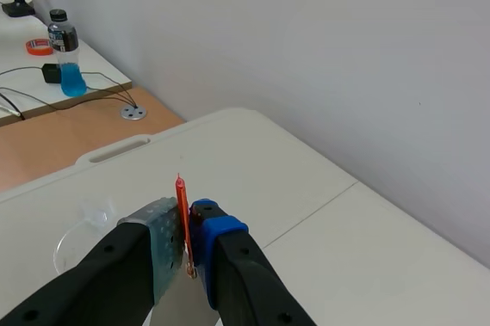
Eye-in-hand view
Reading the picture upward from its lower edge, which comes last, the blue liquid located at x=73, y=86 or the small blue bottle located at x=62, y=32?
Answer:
the small blue bottle
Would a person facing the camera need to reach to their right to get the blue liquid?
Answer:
yes
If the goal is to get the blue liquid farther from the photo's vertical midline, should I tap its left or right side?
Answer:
right
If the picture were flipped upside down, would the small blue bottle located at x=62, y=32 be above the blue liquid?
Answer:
no
